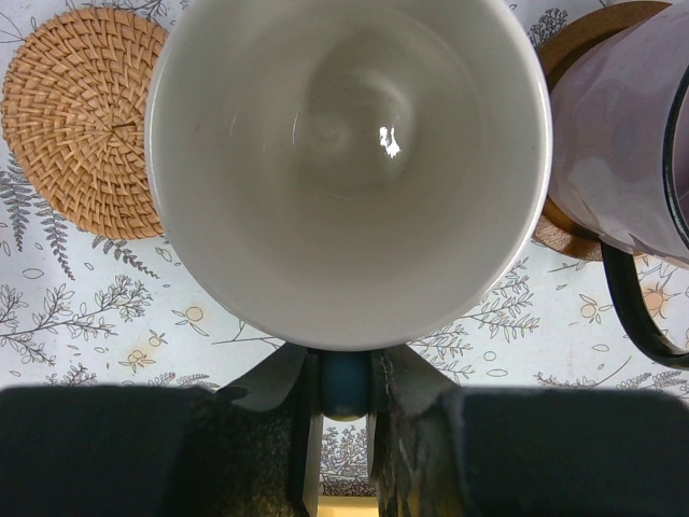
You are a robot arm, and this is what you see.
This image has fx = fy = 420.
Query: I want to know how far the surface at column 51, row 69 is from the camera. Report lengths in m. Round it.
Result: I'd say 0.18m.
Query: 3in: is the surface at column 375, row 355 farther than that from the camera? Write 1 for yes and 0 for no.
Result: 1
